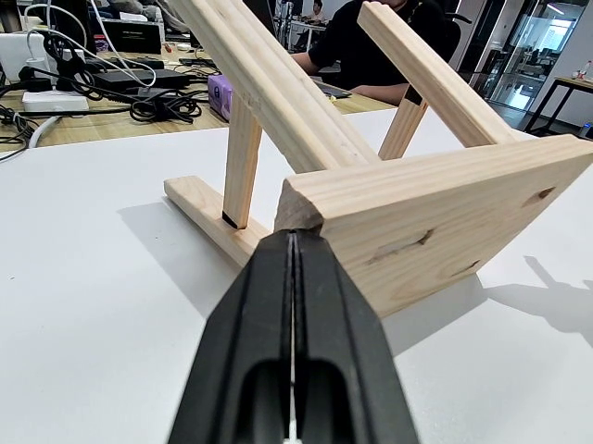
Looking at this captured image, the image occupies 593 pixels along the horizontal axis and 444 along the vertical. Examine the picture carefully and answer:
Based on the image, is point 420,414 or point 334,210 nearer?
point 334,210

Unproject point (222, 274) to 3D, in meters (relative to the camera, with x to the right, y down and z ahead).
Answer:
(-0.061, 0.038, 0.238)

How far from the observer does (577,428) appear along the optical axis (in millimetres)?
182

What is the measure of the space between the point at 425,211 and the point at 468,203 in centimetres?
3.3

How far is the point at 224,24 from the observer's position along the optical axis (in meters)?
0.157

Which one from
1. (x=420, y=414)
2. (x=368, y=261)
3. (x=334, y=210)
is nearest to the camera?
(x=334, y=210)

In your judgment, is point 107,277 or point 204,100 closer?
point 107,277

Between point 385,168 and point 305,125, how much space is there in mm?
42

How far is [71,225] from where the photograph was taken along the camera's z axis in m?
0.254

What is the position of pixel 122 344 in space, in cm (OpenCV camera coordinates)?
(-10.9, 7.4, 17.9)

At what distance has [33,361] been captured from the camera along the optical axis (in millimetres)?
163

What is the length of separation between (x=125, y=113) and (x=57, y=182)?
0.850 ft

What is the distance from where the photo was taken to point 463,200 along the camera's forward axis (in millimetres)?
129

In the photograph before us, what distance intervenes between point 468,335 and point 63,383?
0.282 m

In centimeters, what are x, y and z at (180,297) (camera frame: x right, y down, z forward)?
(-8.7, 5.2, 21.3)

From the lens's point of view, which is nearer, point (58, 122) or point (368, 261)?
point (368, 261)

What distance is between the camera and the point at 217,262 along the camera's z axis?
0.812 ft

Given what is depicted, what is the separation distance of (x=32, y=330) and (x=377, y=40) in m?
0.330

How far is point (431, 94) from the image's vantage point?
0.206 m

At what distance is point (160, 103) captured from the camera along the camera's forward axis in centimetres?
51.3

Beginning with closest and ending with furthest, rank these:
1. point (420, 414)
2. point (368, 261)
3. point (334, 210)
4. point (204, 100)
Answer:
1. point (334, 210)
2. point (368, 261)
3. point (420, 414)
4. point (204, 100)

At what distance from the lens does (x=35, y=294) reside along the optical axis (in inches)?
7.69

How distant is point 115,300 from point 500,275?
35.9cm
